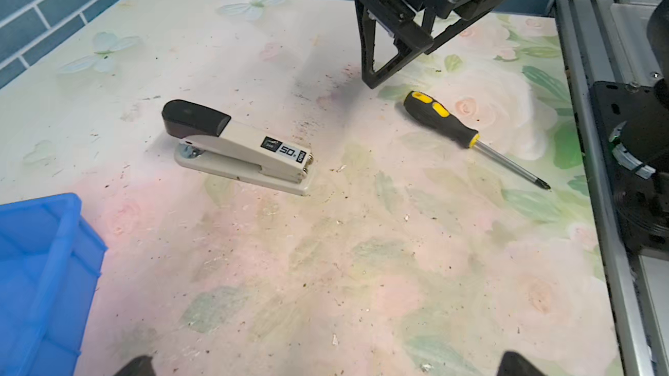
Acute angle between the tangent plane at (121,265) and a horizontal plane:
0°
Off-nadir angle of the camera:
37°
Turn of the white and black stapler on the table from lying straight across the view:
18°
